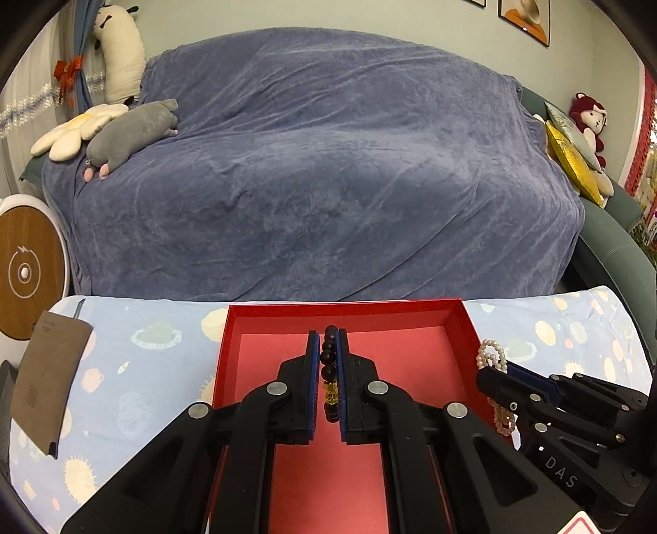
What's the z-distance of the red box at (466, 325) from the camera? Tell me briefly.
It's 0.232 metres away.
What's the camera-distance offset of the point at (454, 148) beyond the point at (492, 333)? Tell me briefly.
That's about 0.502 metres.
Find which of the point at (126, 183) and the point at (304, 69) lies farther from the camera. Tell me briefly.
I'd go with the point at (304, 69).
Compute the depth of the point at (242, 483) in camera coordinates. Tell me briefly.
It's about 0.038 metres away.
